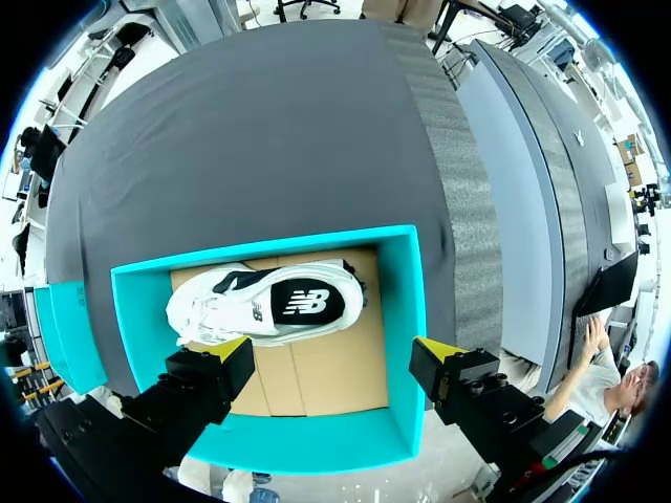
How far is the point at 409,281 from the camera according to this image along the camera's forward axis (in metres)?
0.21

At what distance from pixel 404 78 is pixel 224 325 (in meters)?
0.55

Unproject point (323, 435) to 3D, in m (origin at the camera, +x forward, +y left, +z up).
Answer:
(0.263, 0.016, -0.279)

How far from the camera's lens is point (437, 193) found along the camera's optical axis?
0.34 m

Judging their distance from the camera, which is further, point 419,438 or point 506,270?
point 506,270

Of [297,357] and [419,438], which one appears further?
[297,357]

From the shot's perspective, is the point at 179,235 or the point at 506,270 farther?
the point at 506,270

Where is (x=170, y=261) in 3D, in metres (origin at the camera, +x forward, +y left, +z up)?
(0.182, 0.167, -0.005)

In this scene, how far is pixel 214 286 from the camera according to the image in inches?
9.97

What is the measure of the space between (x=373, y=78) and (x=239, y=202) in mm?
364

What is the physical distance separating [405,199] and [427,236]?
6.9 cm

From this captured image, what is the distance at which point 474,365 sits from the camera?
62mm

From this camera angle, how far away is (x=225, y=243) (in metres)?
0.32

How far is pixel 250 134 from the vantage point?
0.33 metres

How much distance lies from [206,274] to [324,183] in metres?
0.22

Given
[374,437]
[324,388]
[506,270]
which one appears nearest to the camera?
[374,437]

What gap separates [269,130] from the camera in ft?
1.08

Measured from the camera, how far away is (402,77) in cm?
34.2

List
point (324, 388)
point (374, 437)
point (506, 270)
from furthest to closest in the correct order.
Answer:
1. point (506, 270)
2. point (324, 388)
3. point (374, 437)

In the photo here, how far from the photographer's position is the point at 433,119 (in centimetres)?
34.1

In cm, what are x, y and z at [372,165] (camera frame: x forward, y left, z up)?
(33.3, -6.3, 14.9)

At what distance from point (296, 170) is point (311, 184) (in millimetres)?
37

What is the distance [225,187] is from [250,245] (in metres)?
0.20
